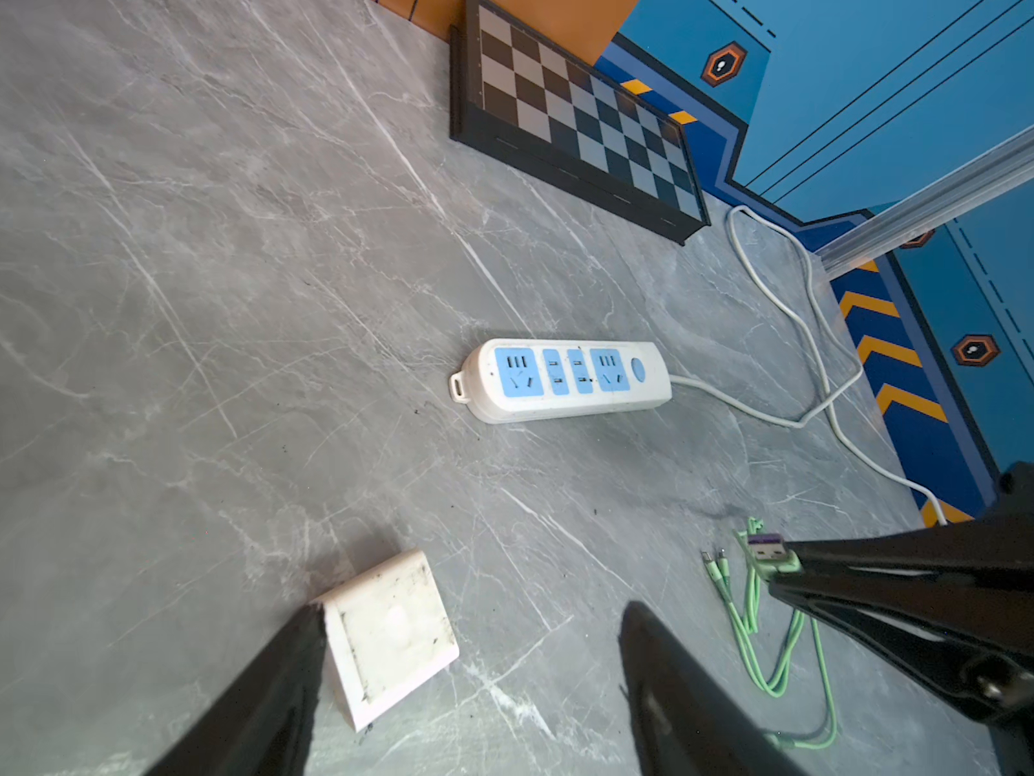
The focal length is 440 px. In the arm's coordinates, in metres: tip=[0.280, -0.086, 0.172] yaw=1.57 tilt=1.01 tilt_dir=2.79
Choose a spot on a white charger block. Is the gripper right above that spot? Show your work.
White charger block: at (387, 623)
Spot straight below the gripper: (326, 615)
Offset right in the image ~ 0.023 m
Offset up in the image ~ -0.003 m
Image right, in the arm's axes = (cos(yaw), sin(yaw)) = (cos(1.57), sin(1.57)) = (0.001, 1.000)
Image up, in the arm's axes = (-sin(yaw), cos(yaw)) = (-1.000, 0.001)
Move = offset right * image right + offset up * image up = 0.023 * (0.001, 1.000) + (-0.003) * (-1.000, 0.001) = (0.003, 0.023) m
Target = tip + move = (0.280, -0.086) + (0.003, 0.023) = (0.283, -0.063) m
Distance to move = sqrt(0.003**2 + 0.023**2) = 0.023 m
Lined up (within 0.02 m)? 0.023 >= 0.02, so no
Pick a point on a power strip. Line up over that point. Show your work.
Power strip: at (520, 378)
Spot straight below the gripper: (326, 615)
Offset right in the image ~ 0.103 m
Offset up in the image ~ 0.135 m
Image right, in the arm's axes = (cos(yaw), sin(yaw)) = (cos(1.57), sin(1.57)) = (0.001, 1.000)
Image up, in the arm's axes = (-sin(yaw), cos(yaw)) = (-1.000, 0.001)
Move = offset right * image right + offset up * image up = 0.103 * (0.001, 1.000) + 0.135 * (-1.000, 0.001) = (-0.135, 0.103) m
Target = tip + move = (0.280, -0.086) + (-0.135, 0.103) = (0.145, 0.017) m
Distance to move = sqrt((-0.135)**2 + 0.103**2) = 0.170 m
Lined up before the move (within 0.02 m)? 0.170 >= 0.02, so no
